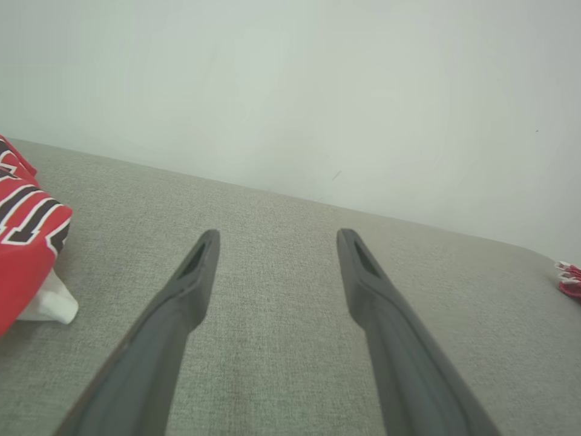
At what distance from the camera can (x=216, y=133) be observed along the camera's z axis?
513mm

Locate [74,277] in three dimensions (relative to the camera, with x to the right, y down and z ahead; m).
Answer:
(-0.142, 0.039, 0.180)

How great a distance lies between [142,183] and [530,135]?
0.742 m

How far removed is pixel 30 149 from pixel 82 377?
0.312 m

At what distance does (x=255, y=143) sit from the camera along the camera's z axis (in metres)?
0.533

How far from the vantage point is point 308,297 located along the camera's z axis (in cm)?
23.1

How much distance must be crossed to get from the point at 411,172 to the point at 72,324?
0.616 m

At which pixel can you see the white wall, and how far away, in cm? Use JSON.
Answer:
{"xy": [310, 91], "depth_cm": 50.7}

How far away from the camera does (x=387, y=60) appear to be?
1.651ft

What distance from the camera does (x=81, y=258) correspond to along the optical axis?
0.635ft

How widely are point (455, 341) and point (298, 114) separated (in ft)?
1.373

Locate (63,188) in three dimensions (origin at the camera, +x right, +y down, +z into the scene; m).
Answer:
(-0.214, -0.028, 0.261)

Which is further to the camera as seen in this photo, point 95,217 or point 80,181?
point 80,181

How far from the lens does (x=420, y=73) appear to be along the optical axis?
52.3 centimetres

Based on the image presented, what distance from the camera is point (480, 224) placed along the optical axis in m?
0.716

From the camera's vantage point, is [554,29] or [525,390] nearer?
[525,390]

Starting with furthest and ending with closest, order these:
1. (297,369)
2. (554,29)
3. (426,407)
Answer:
(554,29) → (297,369) → (426,407)

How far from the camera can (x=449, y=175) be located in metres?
0.635
